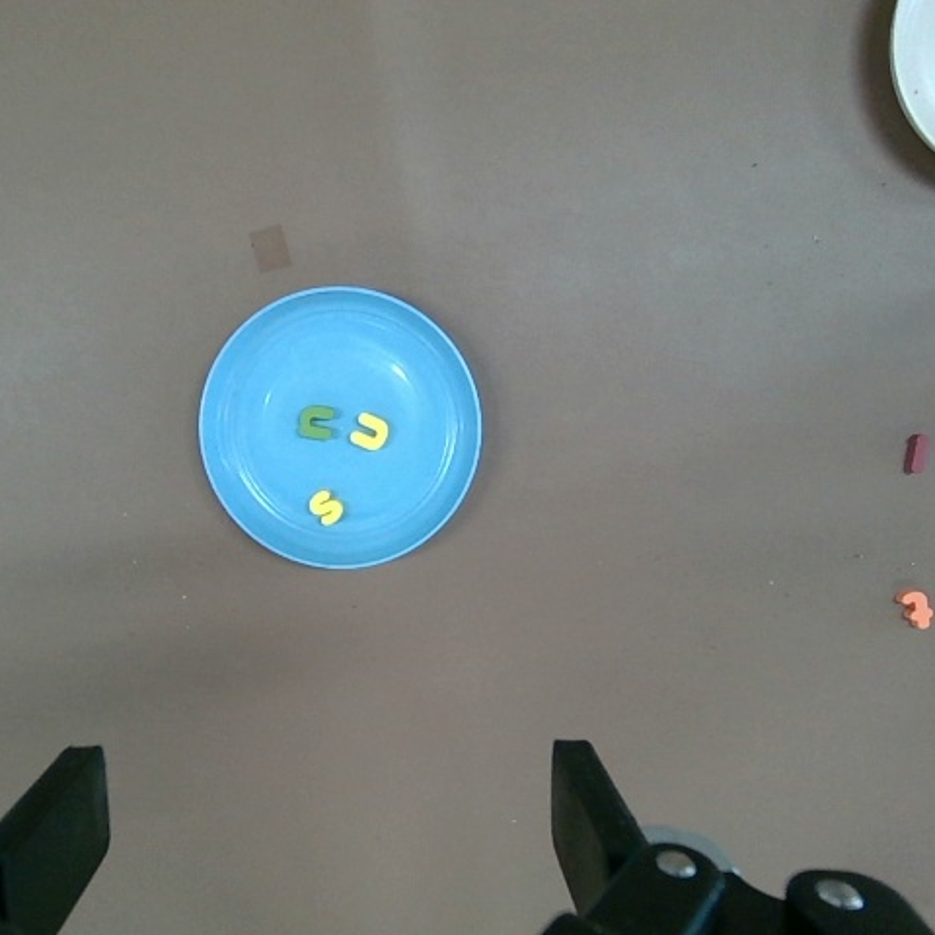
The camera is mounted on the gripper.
[INFO] the blue plate at column 347, row 349 up/down offset (gripper frame): 11.9 centimeters up.
[INFO] fingers to the blue plate at column 347, row 349 forward along the approach axis: 38.8 centimeters.
